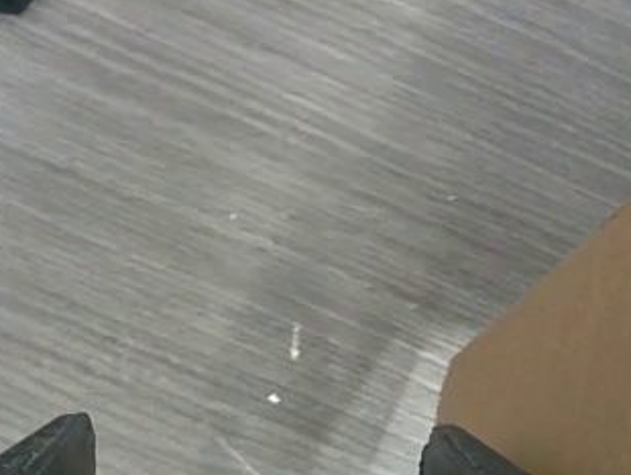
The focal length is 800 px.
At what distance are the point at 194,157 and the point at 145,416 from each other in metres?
0.076

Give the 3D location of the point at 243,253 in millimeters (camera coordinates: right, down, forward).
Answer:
(-21, 5, 232)

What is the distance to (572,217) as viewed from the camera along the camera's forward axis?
24.7 cm

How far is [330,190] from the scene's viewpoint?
0.781 ft

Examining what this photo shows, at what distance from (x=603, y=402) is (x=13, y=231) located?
164 mm

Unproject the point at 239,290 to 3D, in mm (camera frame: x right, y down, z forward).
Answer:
(-22, 16, 230)

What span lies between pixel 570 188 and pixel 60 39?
15.7 cm

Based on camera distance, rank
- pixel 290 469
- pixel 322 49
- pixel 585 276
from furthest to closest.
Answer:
pixel 322 49, pixel 290 469, pixel 585 276

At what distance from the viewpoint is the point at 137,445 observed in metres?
0.219

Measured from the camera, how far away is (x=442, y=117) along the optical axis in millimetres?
246

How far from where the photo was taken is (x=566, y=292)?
0.159m

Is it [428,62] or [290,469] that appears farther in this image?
[428,62]

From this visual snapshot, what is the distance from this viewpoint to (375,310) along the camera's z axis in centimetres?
23.5

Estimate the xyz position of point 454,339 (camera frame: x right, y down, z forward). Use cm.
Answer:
(4.1, 3.0, 23.7)

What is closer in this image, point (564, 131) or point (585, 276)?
point (585, 276)

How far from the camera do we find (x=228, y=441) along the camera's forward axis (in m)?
0.223

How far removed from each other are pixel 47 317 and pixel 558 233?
0.500 feet

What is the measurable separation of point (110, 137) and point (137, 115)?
0.010 meters

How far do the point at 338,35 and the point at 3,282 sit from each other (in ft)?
0.397

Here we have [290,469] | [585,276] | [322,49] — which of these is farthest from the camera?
[322,49]

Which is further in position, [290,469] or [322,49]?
[322,49]

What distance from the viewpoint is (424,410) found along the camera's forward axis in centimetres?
23.2

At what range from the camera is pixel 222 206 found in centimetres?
23.3
